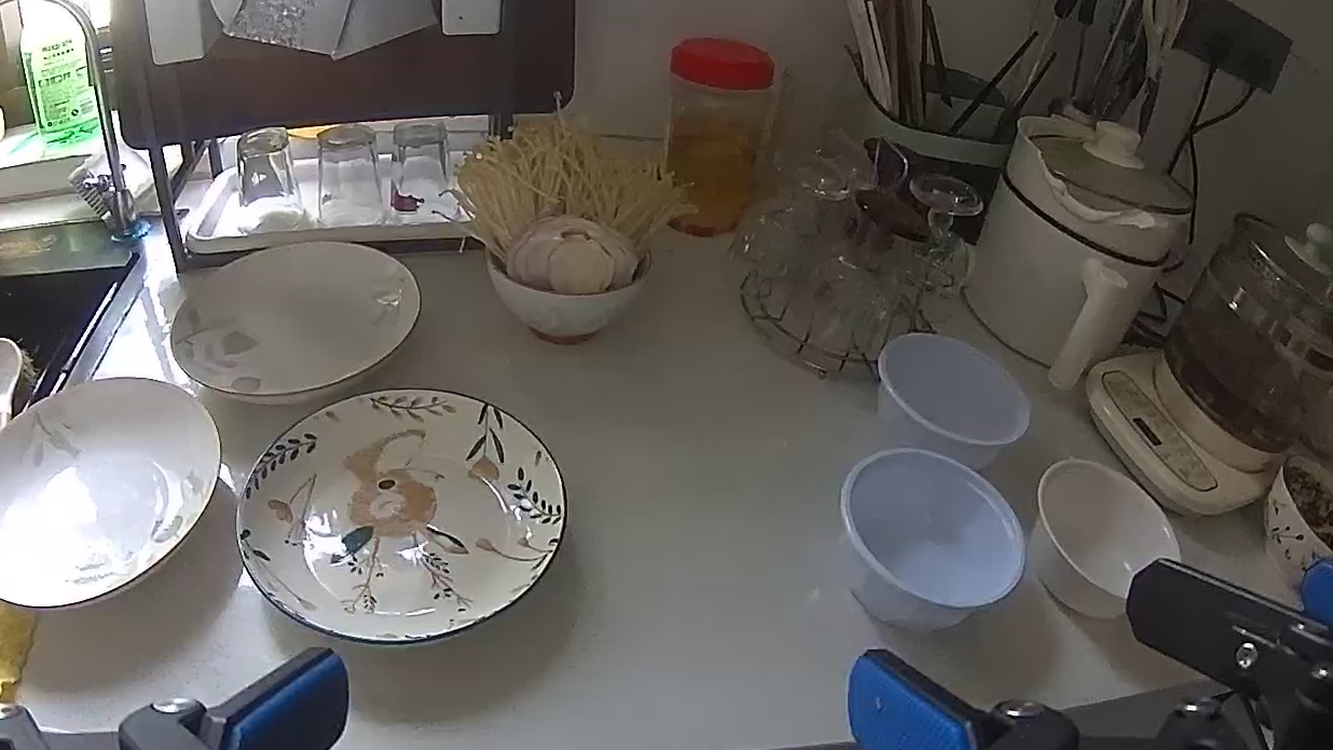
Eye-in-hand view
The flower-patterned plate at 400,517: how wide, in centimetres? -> 18.4
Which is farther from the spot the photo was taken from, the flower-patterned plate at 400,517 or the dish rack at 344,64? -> dish rack
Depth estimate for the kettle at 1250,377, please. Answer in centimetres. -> 49.3
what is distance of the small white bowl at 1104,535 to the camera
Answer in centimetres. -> 49.6
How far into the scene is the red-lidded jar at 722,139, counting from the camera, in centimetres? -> 67.3
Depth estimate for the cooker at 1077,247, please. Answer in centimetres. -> 56.0
